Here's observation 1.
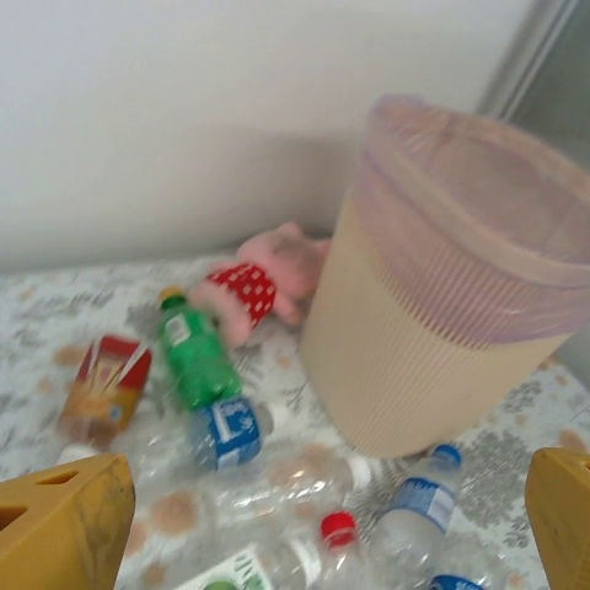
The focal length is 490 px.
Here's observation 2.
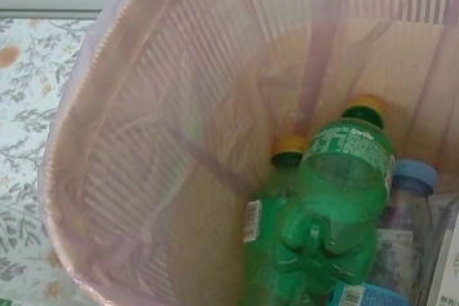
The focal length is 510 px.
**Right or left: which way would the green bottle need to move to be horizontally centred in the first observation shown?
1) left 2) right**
2

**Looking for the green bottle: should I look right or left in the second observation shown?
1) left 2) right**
2

